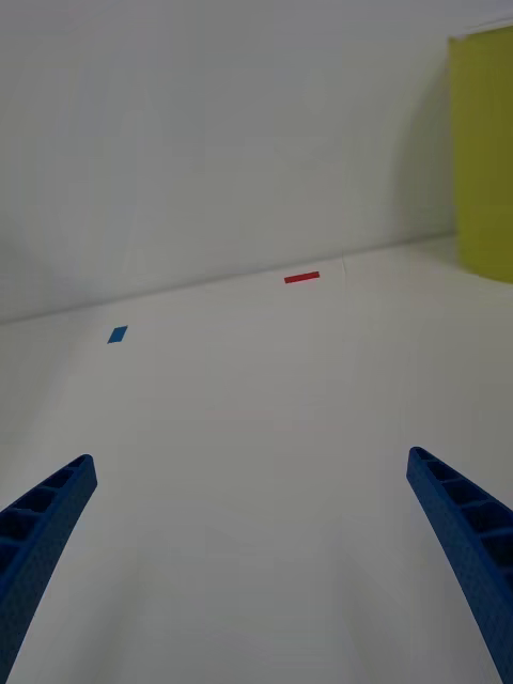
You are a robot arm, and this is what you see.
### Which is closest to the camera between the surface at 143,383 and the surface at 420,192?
The surface at 143,383

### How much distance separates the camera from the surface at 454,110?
Approx. 16.2 inches

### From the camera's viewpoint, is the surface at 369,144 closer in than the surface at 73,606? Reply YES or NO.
NO

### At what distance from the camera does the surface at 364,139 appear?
Approx. 19.8 inches

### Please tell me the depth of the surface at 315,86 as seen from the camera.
Approx. 18.5 inches

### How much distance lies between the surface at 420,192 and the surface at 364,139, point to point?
Approx. 4.0 inches

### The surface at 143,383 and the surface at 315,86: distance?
Approx. 15.0 inches

